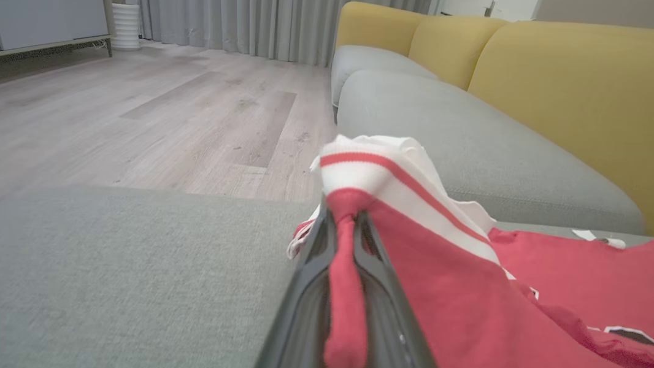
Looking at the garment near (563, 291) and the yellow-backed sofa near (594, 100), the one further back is the yellow-backed sofa.
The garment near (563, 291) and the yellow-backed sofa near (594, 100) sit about 77 centimetres from each other.
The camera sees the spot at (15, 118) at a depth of 123 centimetres.
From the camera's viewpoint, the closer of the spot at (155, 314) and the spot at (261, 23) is the spot at (155, 314).
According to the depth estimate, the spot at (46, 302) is 18 centimetres from the camera.
